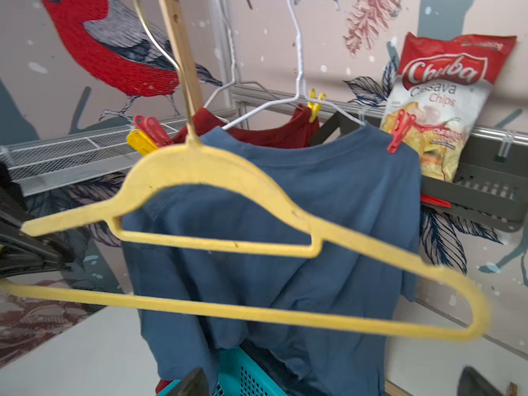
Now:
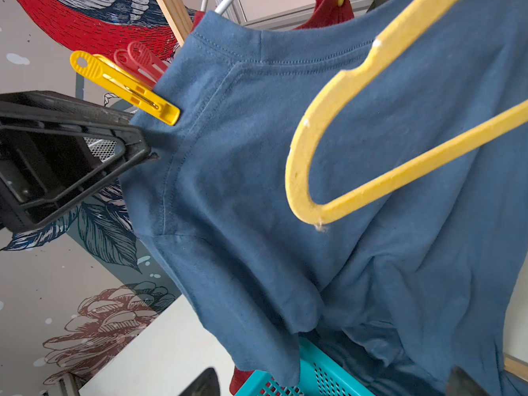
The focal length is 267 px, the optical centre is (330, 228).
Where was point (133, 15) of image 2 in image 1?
[148, 58]
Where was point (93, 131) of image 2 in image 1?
moved
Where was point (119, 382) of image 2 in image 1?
[34, 375]
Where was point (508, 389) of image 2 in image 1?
out of view
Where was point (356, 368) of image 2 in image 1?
[275, 379]
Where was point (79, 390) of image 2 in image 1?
out of view
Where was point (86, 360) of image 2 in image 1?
out of view
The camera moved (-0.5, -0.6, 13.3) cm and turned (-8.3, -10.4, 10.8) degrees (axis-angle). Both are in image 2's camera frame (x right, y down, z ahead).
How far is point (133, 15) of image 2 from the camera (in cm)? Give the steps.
In image 1: (148, 58)
Lens distortion: small, but non-square pixels can throw off triangulation
Estimated depth ≈ 52.2 cm
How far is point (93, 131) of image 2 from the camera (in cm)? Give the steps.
In image 1: it moved, so can't triangulate
Estimated depth ≈ 15.8 cm
